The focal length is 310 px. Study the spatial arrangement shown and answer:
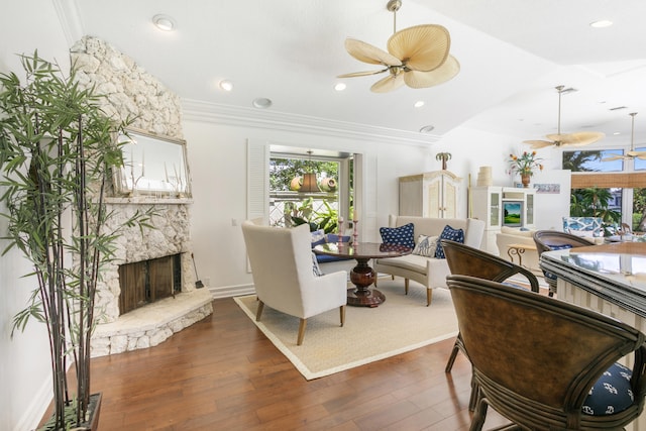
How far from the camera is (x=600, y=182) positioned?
7.33 meters

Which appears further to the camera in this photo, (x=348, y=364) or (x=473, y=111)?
(x=473, y=111)

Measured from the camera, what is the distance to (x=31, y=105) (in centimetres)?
121

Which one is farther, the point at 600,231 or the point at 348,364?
the point at 600,231

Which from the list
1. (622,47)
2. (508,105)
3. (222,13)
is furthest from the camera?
(508,105)

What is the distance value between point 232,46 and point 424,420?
3513 millimetres

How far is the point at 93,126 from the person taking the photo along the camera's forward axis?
1.46 meters

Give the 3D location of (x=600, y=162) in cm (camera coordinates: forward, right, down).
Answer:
(745, 673, -130)

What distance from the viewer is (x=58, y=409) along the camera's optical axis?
1350 mm

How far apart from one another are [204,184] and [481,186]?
5.29 m

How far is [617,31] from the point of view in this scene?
2.95 meters

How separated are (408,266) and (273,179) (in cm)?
306

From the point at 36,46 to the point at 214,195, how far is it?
235 cm

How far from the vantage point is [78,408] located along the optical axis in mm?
1382

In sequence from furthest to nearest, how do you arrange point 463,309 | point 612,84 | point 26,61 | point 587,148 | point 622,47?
1. point 587,148
2. point 612,84
3. point 622,47
4. point 26,61
5. point 463,309

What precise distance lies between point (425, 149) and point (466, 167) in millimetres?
1287

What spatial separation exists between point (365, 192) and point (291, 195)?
1.47 m

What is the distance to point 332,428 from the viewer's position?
1724 mm

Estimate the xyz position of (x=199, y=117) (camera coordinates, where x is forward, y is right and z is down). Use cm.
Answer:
(390, -157, -125)

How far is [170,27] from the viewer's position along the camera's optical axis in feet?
9.09

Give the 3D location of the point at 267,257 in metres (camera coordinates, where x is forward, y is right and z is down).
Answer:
(2.84, -0.51, 0.39)

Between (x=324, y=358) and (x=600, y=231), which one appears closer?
(x=324, y=358)

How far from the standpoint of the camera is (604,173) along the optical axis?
732 centimetres
